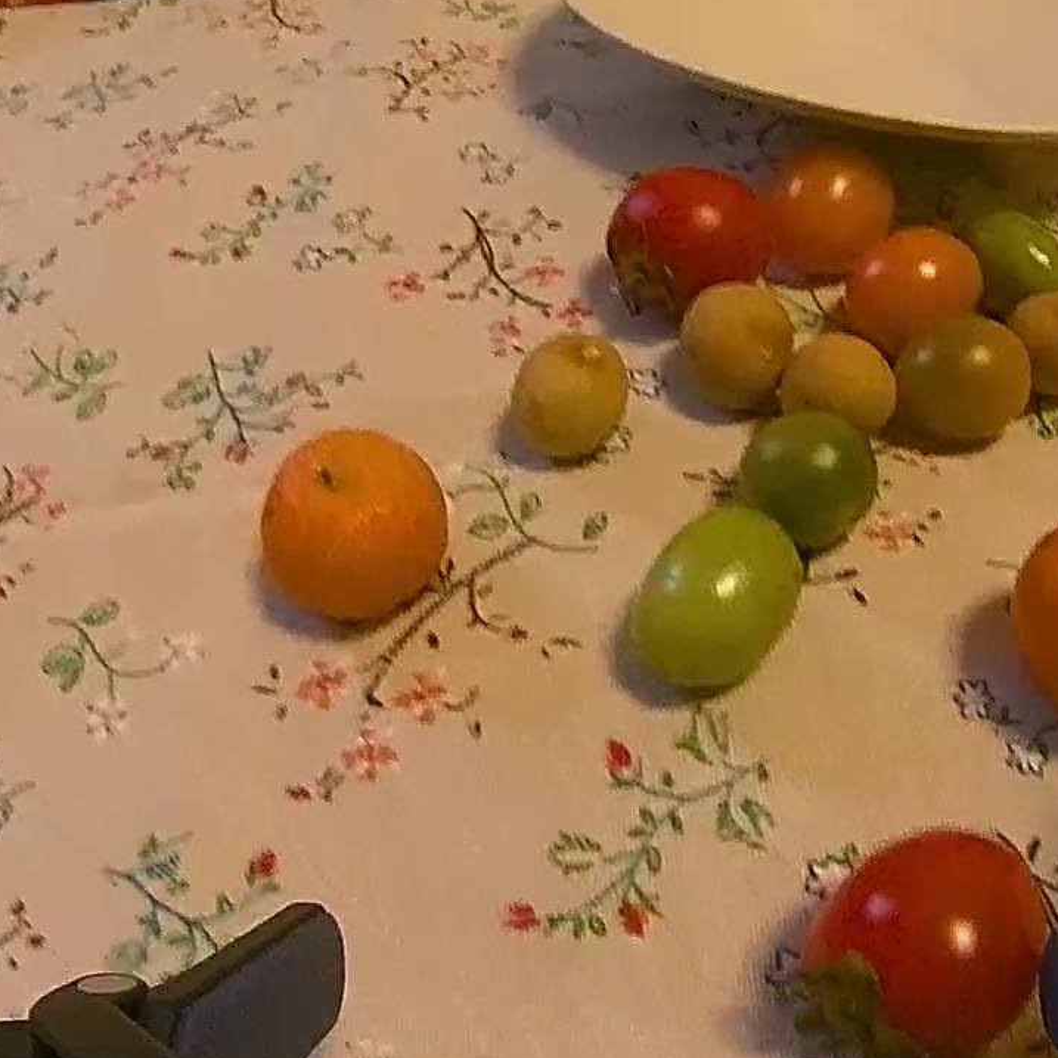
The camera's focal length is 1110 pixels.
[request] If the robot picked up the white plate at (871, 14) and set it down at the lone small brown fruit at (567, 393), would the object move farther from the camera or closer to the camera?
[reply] Closer.
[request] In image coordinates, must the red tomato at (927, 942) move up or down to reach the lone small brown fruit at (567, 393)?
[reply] Up.
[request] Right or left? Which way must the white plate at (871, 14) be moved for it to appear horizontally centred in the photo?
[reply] Left.
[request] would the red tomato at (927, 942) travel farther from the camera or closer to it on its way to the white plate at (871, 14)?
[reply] Farther.
